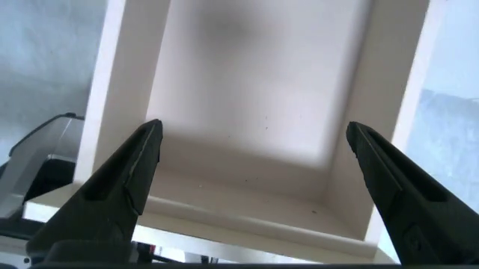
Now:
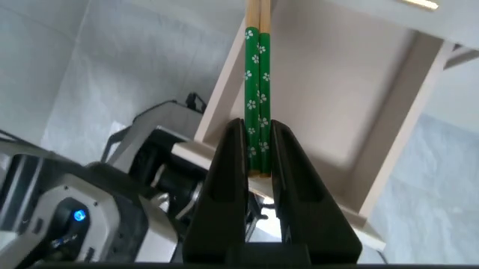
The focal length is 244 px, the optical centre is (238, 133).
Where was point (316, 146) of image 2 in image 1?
[278, 144]
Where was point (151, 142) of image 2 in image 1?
[44, 178]
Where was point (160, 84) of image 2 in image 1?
[57, 94]
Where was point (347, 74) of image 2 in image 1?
[304, 36]
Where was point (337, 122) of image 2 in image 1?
[301, 106]
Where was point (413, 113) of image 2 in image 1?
[419, 73]
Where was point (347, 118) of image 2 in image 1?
[314, 98]
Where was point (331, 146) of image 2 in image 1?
[298, 140]
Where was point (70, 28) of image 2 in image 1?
out of view
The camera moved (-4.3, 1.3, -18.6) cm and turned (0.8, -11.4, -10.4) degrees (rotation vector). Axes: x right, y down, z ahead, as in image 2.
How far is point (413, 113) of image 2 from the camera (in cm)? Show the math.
Same point in image 1: (419, 73)
Lens distortion: small
Corrected for the turn = (419, 73) rotated by (-0.8, 11.4, 10.4) degrees = (518, 110)
Shift in x = 518 − 413 = 105 px
Pixels from centre = 518 − 238 = 280 px
Depth = (focal length × move right − pixels from centre × move ahead) ÷ shift = (244 × (-4.3) − 280 × (-18.6)) ÷ 105 = (-1049.2 − (-5208)) ÷ 105 = 4158.8 ÷ 105 = 39.6 cm
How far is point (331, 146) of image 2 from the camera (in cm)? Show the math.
Same point in image 1: (298, 140)
Lens distortion: small
Corrected for the turn = (298, 140) rotated by (-0.8, 11.4, 10.4) degrees = (350, 160)
Shift in x = 350 − 331 = 19 px
Pixels from centre = 350 − 238 = 112 px
Depth = (focal length × move right − pixels from centre × move ahead) ÷ shift = (244 × (-4.3) − 112 × (-18.6)) ÷ 19 = (-1049.2 − (-2083.2)) ÷ 19 = 1034 ÷ 19 = 54.4 cm
